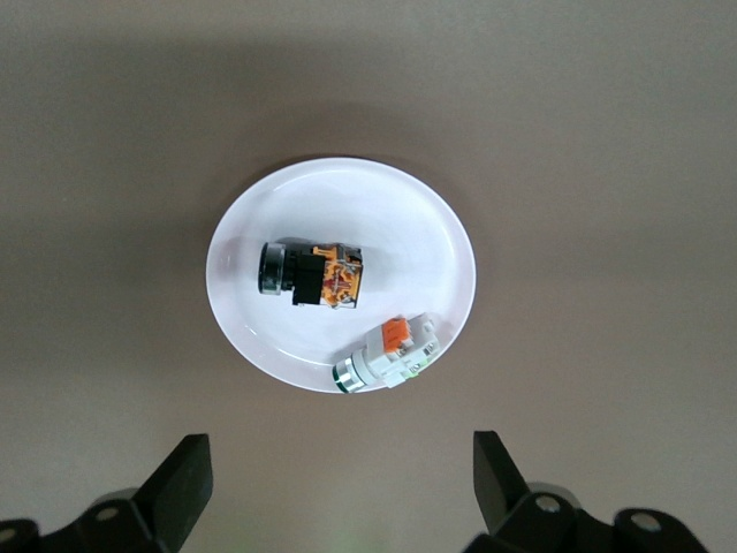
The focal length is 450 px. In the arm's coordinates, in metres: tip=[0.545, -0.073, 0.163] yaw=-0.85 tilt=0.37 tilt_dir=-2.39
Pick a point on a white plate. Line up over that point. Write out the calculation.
White plate: at (431, 242)
Where the gripper would land: (348, 267)
Offset right in the picture: about 0.057 m
Offset up in the picture: about 0.006 m
Picture right, in the arm's axes = (cos(yaw), sin(yaw)) = (cos(-0.85), sin(-0.85)) = (0.660, -0.751)
Picture up, in the arm's axes = (-sin(yaw), cos(yaw)) = (0.751, 0.660)
Move = offset right * picture right + offset up * picture up = 0.057 * (0.660, -0.751) + 0.006 * (0.751, 0.660) = (0.042, -0.039) m
Goal = tip + move = (0.545, -0.073) + (0.042, -0.039) = (0.587, -0.112) m
Length of the move = sqrt(0.042^2 + (-0.039)^2) = 0.057 m
Lined up before moving (within 0.02 m)? 0.057 >= 0.02, so no
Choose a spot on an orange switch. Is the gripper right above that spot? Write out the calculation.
Orange switch: at (310, 274)
Where the gripper would land: (348, 267)
Offset right in the picture: about -0.025 m
Offset up in the picture: about -0.003 m
Picture right, in the arm's axes = (cos(yaw), sin(yaw)) = (cos(-0.85), sin(-0.85)) = (0.660, -0.751)
Picture up, in the arm's axes = (-sin(yaw), cos(yaw)) = (0.751, 0.660)
Move = offset right * picture right + offset up * picture up = -0.025 * (0.660, -0.751) + (-0.003) * (0.751, 0.660) = (-0.019, 0.017) m
Goal = tip + move = (0.545, -0.073) + (-0.019, 0.017) = (0.526, -0.056) m
Length of the move = sqrt((-0.019)^2 + 0.017^2) = 0.025 m
Lined up (within 0.02 m)? 0.025 >= 0.02, so no
